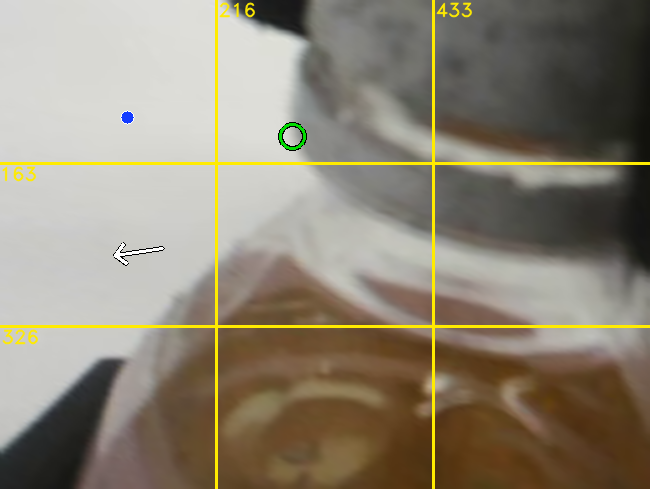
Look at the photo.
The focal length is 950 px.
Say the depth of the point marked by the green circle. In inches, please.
approx. 19.8 inches
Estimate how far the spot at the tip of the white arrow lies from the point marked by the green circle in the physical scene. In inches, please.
approx. 5.5 inches
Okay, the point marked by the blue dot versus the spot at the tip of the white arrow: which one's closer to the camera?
the spot at the tip of the white arrow
